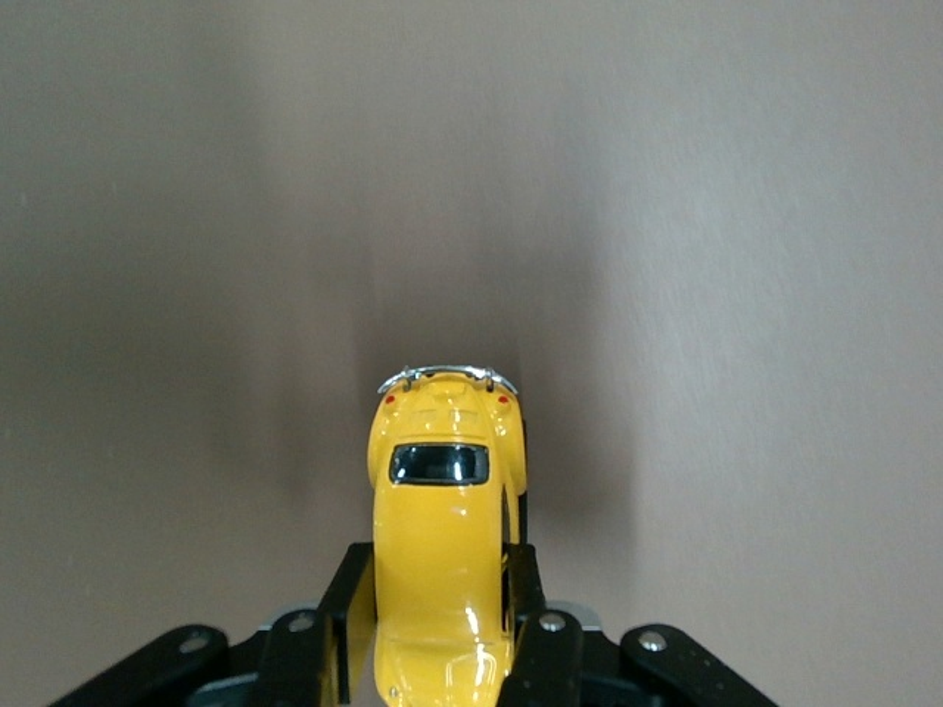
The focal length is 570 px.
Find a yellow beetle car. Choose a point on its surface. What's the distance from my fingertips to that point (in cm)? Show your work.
Where the fingertips would meet: at (440, 575), depth ≈ 16.4 cm
Yellow beetle car: at (447, 470), depth ≈ 14.7 cm
Forward = object depth - fingertip depth = 14.7 - 16.4 = -1.7 cm
Right of the fingertips ≈ 0.3 cm
Down from the fingertips ≈ -3.4 cm
Straight-line distance = √(forward² + right² + down²) = √((-1.7)² + 0.3² + (-3.4)²) = 3.8 cm
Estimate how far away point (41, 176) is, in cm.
19.8
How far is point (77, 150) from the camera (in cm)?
19.4
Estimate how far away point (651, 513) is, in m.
0.18
